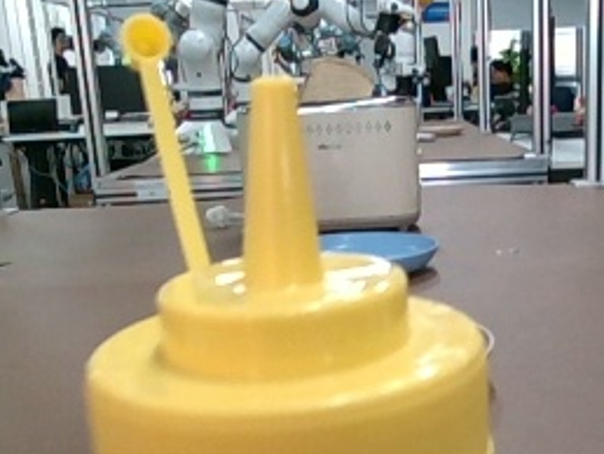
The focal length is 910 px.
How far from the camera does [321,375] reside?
0.384ft

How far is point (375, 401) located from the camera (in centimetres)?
11.5

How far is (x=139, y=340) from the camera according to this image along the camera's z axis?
0.135m

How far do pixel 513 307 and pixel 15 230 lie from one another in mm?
988

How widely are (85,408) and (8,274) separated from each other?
21.96 inches

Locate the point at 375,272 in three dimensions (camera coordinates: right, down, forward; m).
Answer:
(0.011, 0.007, 0.135)

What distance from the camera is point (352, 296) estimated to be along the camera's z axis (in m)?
0.123

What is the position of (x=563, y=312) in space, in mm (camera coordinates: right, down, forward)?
(230, 75, 779)

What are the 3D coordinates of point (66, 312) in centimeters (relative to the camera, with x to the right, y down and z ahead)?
(-22.8, 8.6, 91.2)

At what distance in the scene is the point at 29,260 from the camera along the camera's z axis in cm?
122.5

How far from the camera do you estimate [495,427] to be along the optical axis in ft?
1.731

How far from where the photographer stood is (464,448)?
12.2cm

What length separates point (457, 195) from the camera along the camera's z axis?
1.619 metres

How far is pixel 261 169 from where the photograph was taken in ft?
0.448
